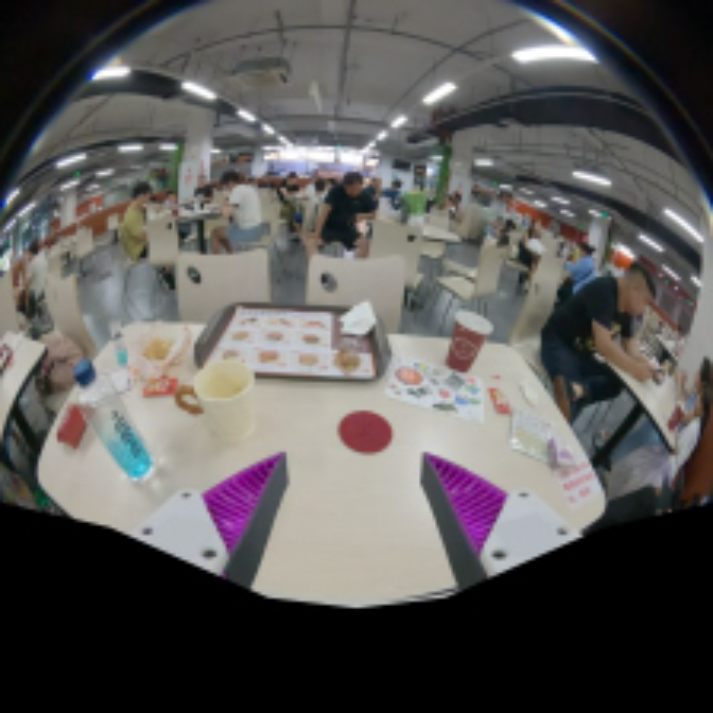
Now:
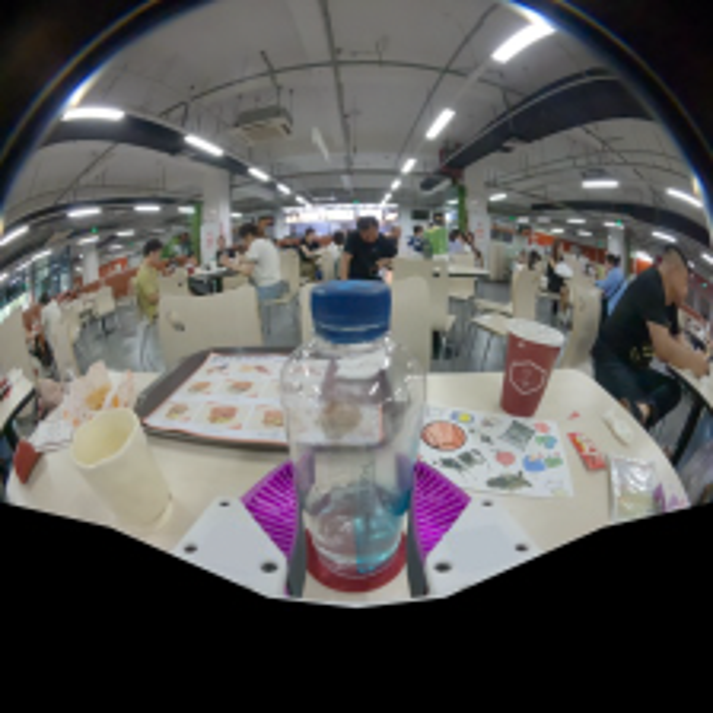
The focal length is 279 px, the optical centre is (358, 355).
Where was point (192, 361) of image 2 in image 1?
[226, 314]
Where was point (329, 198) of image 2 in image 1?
[312, 140]
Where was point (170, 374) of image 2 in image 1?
[214, 326]
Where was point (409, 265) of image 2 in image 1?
[387, 230]
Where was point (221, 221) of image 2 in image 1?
[202, 158]
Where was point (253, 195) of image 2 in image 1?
[235, 133]
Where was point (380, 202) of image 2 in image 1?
[363, 148]
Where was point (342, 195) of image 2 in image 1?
[325, 138]
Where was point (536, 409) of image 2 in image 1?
[469, 368]
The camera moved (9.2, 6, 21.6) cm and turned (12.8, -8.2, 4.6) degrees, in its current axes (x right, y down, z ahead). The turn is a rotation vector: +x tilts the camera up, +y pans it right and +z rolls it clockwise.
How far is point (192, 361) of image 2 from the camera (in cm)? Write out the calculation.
Same point in image 1: (226, 314)
Lens distortion: too large to triangulate
Estimated depth ≈ 49.2 cm
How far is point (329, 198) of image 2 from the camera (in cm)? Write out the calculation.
Same point in image 1: (312, 140)
Lens distortion: too large to triangulate
Estimated depth ≈ 703.4 cm
